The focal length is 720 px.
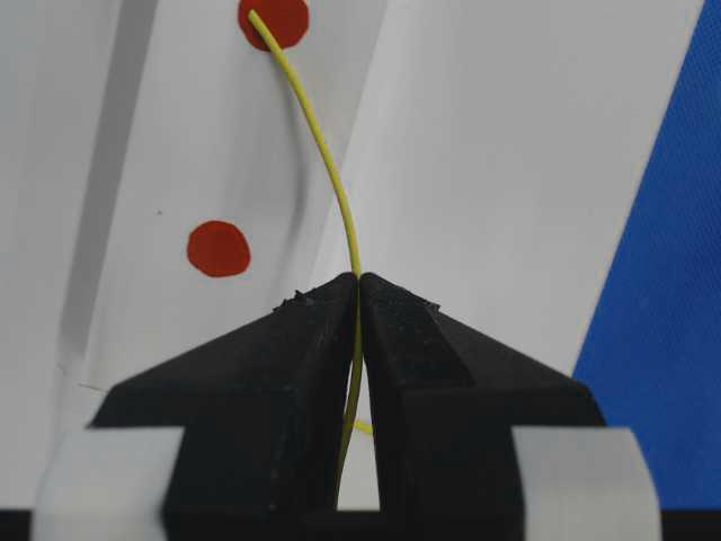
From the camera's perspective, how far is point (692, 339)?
0.755ft

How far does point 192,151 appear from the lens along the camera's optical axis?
0.596ft

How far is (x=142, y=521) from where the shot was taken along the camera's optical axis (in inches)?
2.42

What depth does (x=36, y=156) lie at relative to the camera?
20.1 centimetres

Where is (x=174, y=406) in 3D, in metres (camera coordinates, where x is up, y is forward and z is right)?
(-0.014, 0.073, -0.018)

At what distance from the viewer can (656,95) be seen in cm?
20.9

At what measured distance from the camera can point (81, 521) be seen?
0.203 ft

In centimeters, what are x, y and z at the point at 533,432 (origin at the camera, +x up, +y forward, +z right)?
(-1.6, 7.0, 1.8)

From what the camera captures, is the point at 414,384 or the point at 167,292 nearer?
the point at 414,384

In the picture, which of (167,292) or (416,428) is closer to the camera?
(416,428)

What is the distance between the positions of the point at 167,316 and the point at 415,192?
0.078m

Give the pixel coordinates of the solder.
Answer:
(328, 158)

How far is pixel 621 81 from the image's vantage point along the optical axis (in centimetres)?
20.8

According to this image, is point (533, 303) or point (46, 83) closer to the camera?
point (46, 83)

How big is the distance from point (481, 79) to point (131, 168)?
0.100 m

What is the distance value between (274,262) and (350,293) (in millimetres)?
43

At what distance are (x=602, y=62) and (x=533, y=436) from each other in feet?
0.542

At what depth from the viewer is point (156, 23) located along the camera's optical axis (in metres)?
0.173
